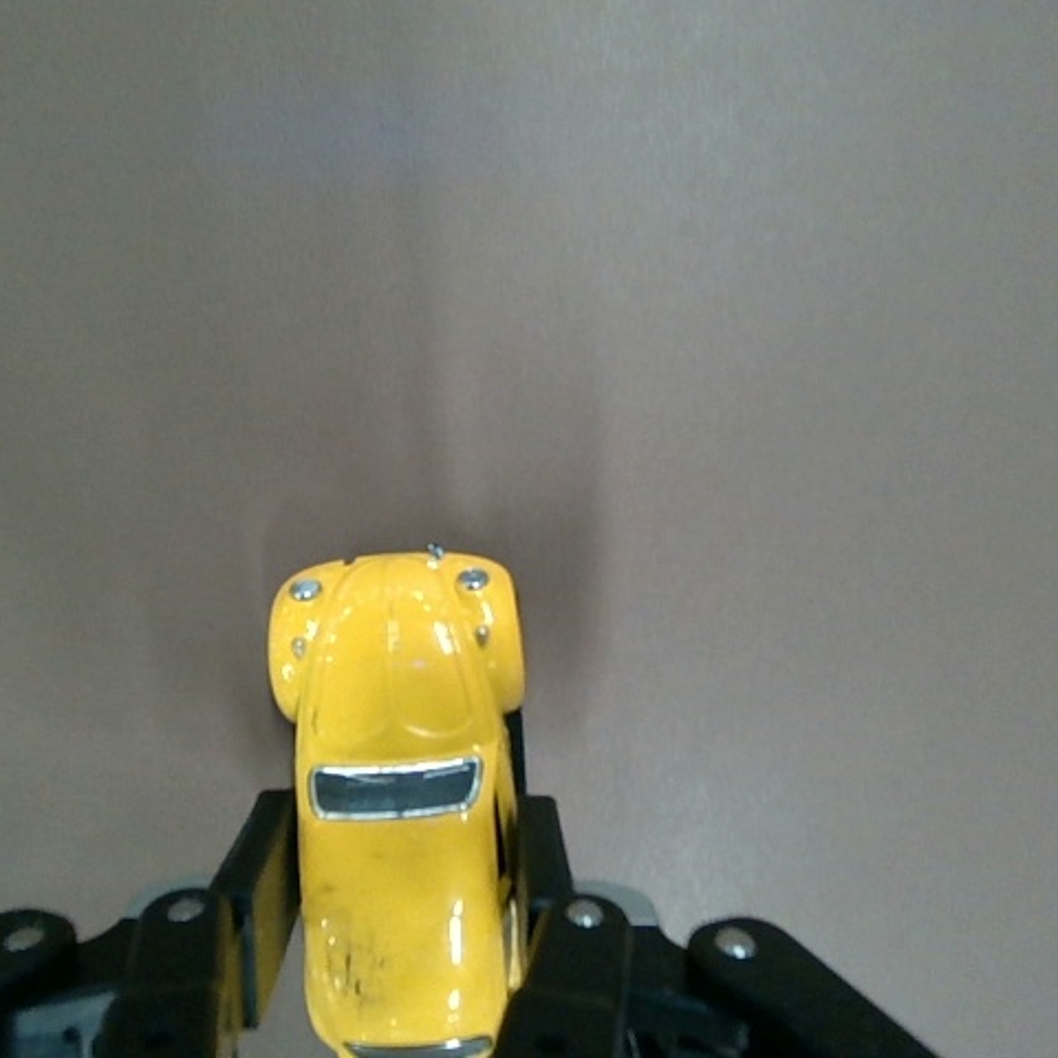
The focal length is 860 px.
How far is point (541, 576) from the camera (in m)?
0.17
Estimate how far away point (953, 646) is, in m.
0.17
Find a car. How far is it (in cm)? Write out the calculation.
Pixel: (397, 794)
Opposite edges: (297, 819), (516, 795)
Span in pixels = √((516 - 297)² + (819 - 795)²) = 220 px
Physical span ≈ 3.8 cm
Depth = focal length · physical span / span in pixels = 860 · 3.8 / 220 = 14.9 cm
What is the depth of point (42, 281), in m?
0.17
